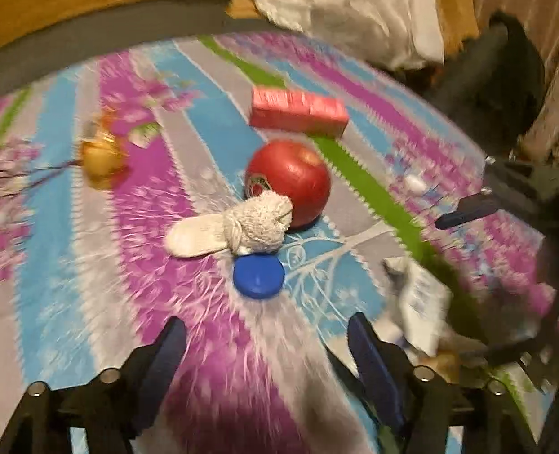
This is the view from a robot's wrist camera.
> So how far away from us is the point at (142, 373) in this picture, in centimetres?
7.3 cm
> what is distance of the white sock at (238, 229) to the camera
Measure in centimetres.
20.5 cm
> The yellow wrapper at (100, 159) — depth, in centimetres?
22.6 cm
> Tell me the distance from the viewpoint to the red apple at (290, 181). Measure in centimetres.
21.9 cm
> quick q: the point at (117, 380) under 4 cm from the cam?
no
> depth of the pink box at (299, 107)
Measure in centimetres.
34.0 cm
